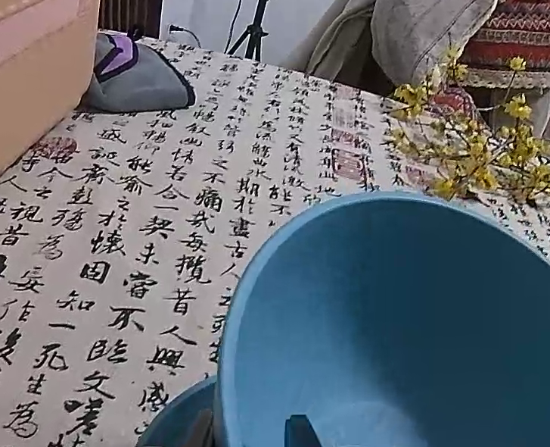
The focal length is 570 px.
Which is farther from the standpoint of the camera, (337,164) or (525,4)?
(525,4)

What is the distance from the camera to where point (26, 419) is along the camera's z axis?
0.26 meters

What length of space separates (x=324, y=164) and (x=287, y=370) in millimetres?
394

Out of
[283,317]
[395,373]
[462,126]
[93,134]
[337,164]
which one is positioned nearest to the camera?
[283,317]

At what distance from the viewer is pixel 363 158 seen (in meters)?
0.58

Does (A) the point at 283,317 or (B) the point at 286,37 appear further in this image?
(B) the point at 286,37

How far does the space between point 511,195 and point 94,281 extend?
1.585 feet

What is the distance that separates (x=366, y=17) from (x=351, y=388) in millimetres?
1158

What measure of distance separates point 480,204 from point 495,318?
1.359 feet

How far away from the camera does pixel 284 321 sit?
175 mm

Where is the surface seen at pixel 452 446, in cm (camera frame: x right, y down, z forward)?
(6.8, 8.3, 19.6)

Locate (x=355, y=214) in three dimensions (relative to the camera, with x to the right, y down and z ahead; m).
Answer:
(0.025, -0.003, 0.179)

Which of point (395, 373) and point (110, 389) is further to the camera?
point (110, 389)

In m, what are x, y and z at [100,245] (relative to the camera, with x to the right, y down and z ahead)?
(-0.120, 0.014, 0.377)

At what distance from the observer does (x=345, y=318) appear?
19.4cm

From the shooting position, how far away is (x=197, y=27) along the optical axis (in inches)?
73.88

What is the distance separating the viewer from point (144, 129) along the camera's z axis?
20.65 inches

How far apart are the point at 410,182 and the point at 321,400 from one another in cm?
41.7

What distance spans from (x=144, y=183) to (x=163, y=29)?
1.23 metres

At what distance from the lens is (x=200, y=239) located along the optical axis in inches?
16.20

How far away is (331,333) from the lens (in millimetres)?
193

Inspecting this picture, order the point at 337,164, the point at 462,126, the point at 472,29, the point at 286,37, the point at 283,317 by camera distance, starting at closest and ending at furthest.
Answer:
the point at 283,317 → the point at 337,164 → the point at 462,126 → the point at 472,29 → the point at 286,37

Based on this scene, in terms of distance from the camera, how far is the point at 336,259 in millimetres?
183
